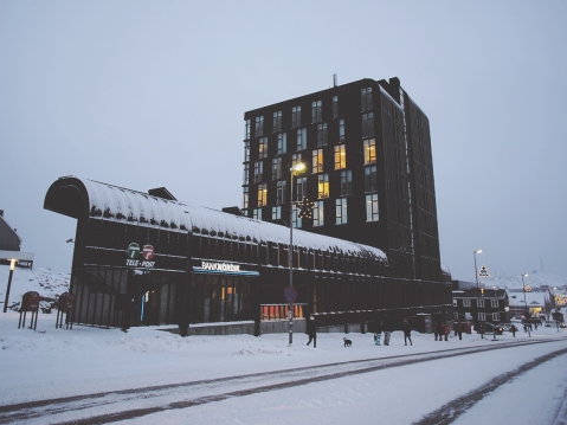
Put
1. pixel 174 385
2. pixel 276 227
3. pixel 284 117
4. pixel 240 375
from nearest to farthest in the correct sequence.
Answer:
pixel 174 385, pixel 240 375, pixel 276 227, pixel 284 117

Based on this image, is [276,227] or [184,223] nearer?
[184,223]

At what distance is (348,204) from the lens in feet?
185

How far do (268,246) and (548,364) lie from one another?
20291 mm

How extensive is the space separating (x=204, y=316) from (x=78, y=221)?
11182 millimetres

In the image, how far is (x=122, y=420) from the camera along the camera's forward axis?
6484mm

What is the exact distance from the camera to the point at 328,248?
39.9 meters

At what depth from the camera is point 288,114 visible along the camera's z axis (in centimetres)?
6370

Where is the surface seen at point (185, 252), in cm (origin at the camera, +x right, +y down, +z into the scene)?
(-661, 270, 2444)

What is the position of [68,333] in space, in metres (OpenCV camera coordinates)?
(-10.77, 6.04, 17.94)

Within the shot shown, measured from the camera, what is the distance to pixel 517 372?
1446 centimetres

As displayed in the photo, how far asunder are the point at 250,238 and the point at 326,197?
2964cm

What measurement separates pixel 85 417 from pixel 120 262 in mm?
15602

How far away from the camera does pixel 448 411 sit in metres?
8.08

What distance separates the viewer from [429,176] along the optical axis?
71017 millimetres

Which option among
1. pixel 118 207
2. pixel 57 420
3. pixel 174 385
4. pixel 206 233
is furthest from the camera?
pixel 206 233

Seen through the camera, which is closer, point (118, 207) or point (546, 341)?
point (118, 207)

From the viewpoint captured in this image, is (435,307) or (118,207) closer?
(118,207)

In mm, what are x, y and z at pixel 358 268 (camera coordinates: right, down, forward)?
(9032, 6747, 44939)

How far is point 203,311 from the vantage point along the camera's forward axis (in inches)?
994

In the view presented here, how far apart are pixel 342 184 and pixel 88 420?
52767mm

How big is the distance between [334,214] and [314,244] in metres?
19.8

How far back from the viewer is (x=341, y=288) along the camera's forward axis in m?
41.4
